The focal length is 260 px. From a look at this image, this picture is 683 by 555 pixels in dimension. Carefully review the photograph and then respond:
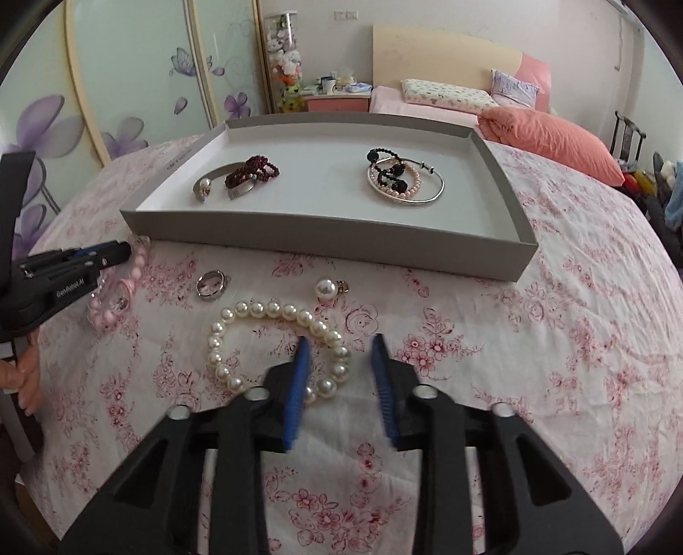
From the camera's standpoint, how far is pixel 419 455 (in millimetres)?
94

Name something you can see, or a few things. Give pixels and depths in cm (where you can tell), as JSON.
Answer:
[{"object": "plain silver ring", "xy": [210, 284]}, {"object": "small gold fitting", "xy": [343, 287], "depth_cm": 15.3}, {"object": "thin silver bangle", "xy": [426, 191]}, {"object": "white pearl bracelet", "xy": [273, 346]}]

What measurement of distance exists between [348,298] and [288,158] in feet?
0.62

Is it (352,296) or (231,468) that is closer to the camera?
(231,468)

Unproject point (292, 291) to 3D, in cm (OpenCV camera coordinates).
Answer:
(-2.8, 0.9, 15.3)

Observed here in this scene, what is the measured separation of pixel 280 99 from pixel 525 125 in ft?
5.83

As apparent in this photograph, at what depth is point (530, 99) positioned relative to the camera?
126.9 cm

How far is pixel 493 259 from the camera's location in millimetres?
138

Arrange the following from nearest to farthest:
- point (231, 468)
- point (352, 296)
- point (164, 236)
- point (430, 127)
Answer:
point (231, 468) → point (352, 296) → point (164, 236) → point (430, 127)

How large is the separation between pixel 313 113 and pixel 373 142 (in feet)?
0.28

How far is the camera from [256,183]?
23.1cm

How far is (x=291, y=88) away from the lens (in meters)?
1.61

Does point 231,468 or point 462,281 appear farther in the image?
point 462,281

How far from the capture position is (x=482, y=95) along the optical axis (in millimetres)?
1319

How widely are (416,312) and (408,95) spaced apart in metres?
1.71

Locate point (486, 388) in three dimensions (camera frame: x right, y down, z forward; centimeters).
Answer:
(7.4, 5.6, 11.0)

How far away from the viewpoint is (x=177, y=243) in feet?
0.61

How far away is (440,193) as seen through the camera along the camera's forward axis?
8.00 inches
